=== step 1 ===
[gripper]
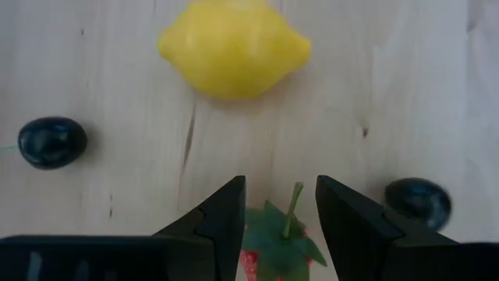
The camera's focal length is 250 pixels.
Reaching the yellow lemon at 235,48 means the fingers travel 1.6 cm to the left, 5.6 cm up and 0.5 cm forward.
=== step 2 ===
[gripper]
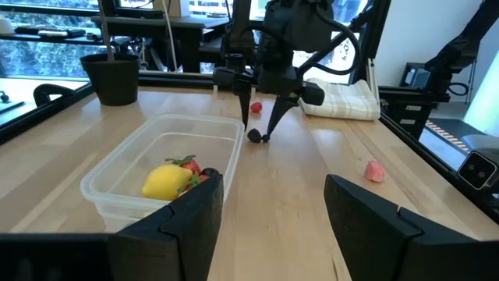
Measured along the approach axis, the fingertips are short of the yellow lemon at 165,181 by 15.5 cm.
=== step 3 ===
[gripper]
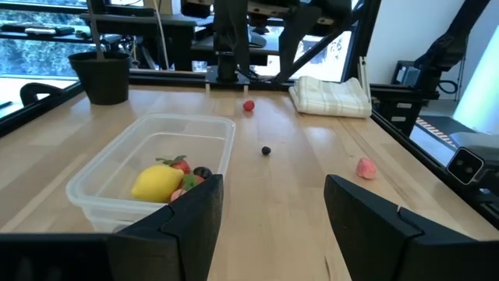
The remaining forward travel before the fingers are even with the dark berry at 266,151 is 29.1 cm.
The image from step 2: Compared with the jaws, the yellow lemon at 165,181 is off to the left.
